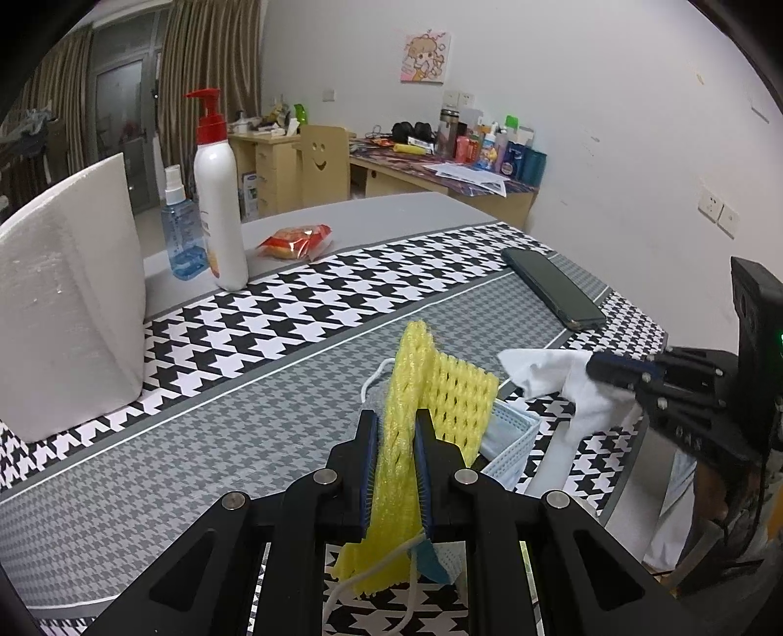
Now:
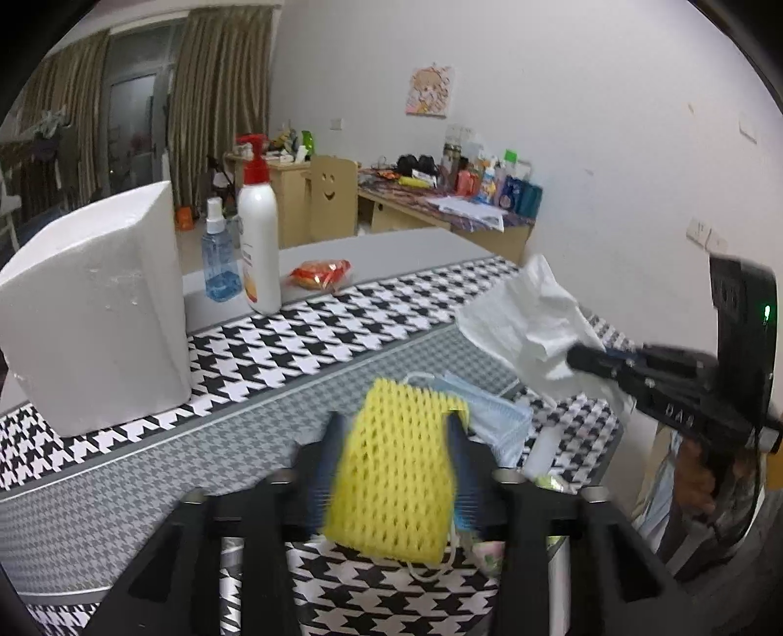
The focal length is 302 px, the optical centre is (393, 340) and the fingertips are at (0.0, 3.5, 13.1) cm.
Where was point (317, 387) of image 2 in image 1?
[279, 376]
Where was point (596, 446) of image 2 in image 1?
[610, 464]
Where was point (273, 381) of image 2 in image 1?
[230, 370]
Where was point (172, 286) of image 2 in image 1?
[120, 268]
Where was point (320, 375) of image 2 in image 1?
[284, 360]
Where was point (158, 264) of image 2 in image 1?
[88, 244]
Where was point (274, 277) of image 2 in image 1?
[236, 247]
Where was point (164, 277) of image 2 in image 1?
[102, 258]
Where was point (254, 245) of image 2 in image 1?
[210, 212]
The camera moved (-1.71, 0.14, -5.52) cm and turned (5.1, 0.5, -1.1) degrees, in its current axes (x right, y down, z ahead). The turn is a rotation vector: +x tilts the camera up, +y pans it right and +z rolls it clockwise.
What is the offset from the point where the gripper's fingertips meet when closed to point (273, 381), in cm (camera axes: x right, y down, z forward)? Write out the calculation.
Same point in image 1: (230, 370)
Lens distortion: too large to triangulate
Depth ≈ 25.1 cm
Right of the camera ≈ -10.7 cm
Down from the camera ≈ 3.7 cm
From the fingertips = (right, down, depth) - fingertips = (-10.7, 3.7, 25.1) - (0.0, 3.5, 13.1) = (-10.7, 0.2, 12.0) cm
If I closed now, would that point be between the fingertips? no
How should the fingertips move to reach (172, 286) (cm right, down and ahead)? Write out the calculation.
Same point in image 1: (120, 268)
Lens distortion: too large to triangulate
Depth ≈ 22.1 cm
Right of the camera ≈ -20.4 cm
Down from the camera ≈ -5.0 cm
From the fingertips = (right, down, depth) - fingertips = (-20.4, -5.0, 22.1) - (0.0, 3.5, 13.1) = (-20.4, -8.5, 9.0) cm
If I closed now, would that point be between the fingertips? no
